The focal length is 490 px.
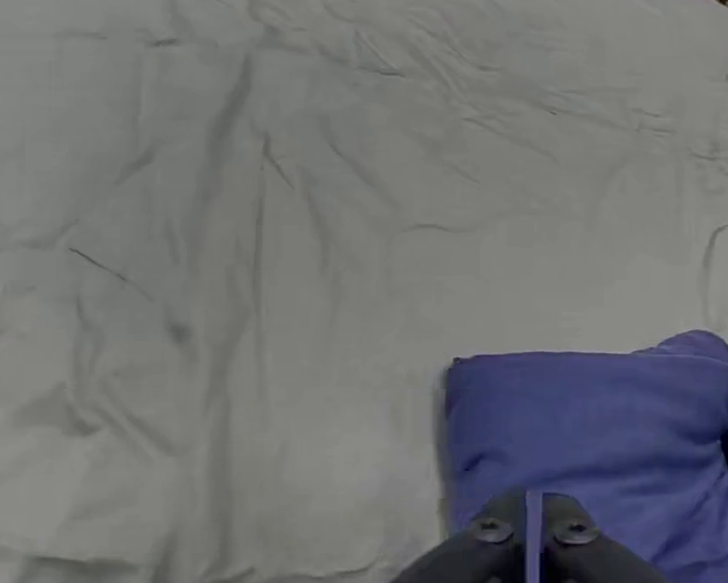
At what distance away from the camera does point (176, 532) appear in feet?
0.640

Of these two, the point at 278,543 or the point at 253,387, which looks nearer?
the point at 278,543

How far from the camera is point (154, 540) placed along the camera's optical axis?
0.192 metres

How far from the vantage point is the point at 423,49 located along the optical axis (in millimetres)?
388

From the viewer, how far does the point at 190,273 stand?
0.838 feet

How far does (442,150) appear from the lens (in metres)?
0.330

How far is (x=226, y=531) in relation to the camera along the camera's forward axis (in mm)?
200

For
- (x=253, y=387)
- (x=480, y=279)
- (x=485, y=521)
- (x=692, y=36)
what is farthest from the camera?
(x=692, y=36)

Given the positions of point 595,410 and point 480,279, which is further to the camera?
point 480,279

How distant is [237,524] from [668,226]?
1.234ft

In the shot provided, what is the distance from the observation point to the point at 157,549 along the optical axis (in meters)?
0.190

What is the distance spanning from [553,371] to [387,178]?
16.3cm

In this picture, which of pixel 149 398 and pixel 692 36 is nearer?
pixel 149 398

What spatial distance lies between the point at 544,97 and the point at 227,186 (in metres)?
0.283

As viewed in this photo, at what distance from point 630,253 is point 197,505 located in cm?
32.1

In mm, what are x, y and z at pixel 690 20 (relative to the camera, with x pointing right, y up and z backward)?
(557, 518, -655)

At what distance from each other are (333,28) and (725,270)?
400 millimetres

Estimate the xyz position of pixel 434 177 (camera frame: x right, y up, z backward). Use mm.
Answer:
(45, 76, -317)

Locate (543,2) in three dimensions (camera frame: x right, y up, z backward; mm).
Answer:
(192, 357, -497)

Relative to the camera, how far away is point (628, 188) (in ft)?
1.169

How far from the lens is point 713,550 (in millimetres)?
163

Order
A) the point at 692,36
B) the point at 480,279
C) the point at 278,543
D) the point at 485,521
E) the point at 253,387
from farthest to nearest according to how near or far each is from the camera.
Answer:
the point at 692,36 → the point at 480,279 → the point at 253,387 → the point at 278,543 → the point at 485,521

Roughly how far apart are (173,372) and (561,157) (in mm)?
314
